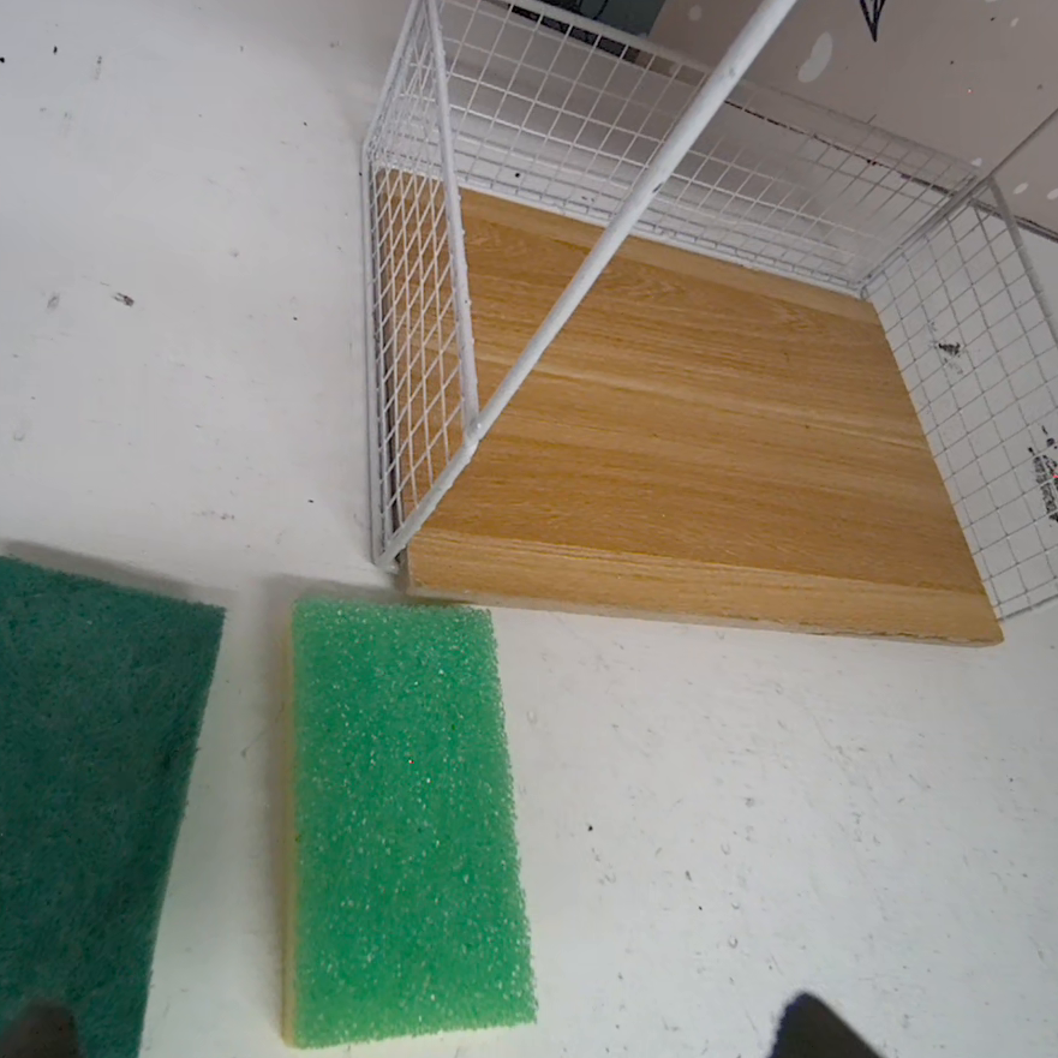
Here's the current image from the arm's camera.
* **proximity winner the bottom board vs the light green sponge seen at (399, 816):** The light green sponge.
* **estimated width of the light green sponge seen at (399, 816):** 7.0 centimeters.
* **depth of the dark green sponge seen at (34, 816):** 19.9 centimeters.
* **distance the bottom board seen at (707, 455) to the dark green sponge seen at (34, 816):** 28.5 centimeters.
